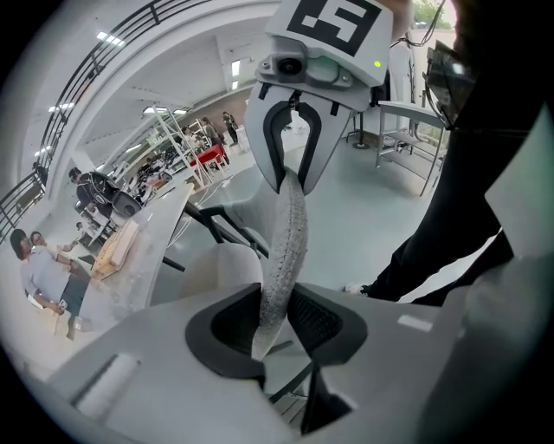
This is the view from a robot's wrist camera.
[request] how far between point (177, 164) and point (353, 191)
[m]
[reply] 3.294 m
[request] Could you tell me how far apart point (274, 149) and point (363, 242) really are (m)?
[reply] 1.034 m
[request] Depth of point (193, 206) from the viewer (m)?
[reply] 0.495 m
